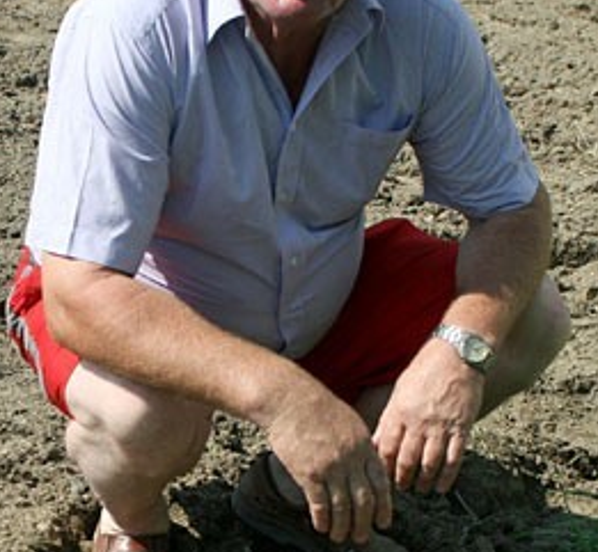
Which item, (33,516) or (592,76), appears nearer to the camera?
(33,516)

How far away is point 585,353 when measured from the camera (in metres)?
4.63

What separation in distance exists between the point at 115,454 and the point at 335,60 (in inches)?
32.9

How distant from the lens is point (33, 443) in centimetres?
398

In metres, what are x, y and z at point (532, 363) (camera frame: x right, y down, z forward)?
(0.48, 0.18, 3.67)

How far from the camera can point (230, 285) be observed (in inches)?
135

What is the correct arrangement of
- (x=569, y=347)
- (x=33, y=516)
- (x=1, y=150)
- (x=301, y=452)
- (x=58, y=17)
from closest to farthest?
(x=301, y=452) → (x=33, y=516) → (x=569, y=347) → (x=1, y=150) → (x=58, y=17)

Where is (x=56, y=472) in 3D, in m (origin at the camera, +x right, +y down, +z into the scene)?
(-0.53, 0.43, 3.87)

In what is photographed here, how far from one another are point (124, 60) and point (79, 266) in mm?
367

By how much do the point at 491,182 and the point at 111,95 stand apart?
2.67 feet

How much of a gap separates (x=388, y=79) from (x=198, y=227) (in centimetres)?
46

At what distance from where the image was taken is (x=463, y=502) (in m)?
3.92

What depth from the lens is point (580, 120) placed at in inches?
238

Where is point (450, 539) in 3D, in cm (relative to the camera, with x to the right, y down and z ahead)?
(32, 56, 378)

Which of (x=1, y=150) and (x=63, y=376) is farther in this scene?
(x=1, y=150)

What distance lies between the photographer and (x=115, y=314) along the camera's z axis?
3093 millimetres

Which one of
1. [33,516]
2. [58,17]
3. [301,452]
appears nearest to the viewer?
[301,452]

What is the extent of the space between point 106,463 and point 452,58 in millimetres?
1010

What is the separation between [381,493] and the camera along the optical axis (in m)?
3.04

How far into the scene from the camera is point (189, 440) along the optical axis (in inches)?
131

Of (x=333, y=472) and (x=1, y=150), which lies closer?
(x=333, y=472)

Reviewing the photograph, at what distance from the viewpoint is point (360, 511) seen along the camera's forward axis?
9.90ft

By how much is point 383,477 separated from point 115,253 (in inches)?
24.0
